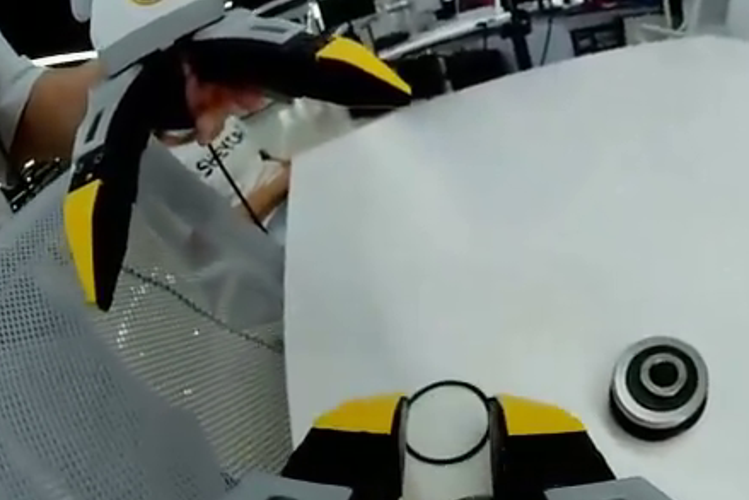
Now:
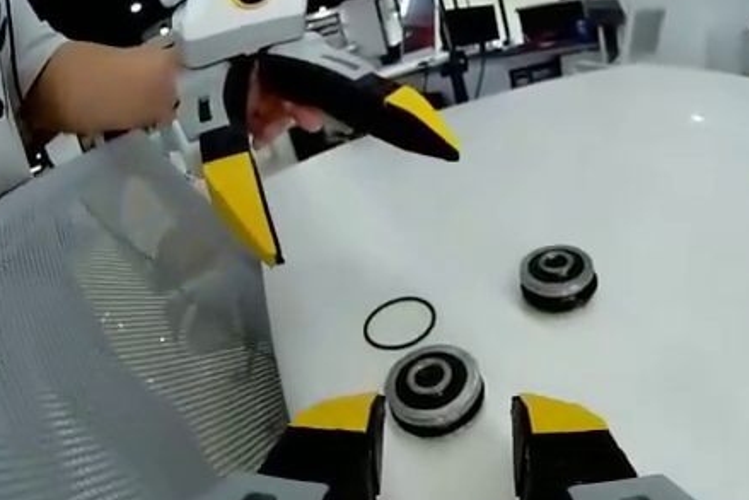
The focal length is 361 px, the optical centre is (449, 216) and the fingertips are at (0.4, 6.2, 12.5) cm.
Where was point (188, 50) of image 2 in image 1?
[105, 59]
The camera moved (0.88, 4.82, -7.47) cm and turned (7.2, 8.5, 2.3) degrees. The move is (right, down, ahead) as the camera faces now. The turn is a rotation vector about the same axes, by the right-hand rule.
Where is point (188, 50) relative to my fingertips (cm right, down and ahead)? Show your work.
Match in image 1: (105, 59)
Lens distortion: too large to triangulate
Depth ≈ 13.9 cm
Right of the camera ≈ -13.8 cm
Down from the camera ≈ -8.8 cm
Offset = (right, down, depth) − fingertips = (-13.8, -8.8, 13.9) − (0.4, 6.2, 12.5) = (-14.2, -15.0, 1.4) cm
Between the fingers? no
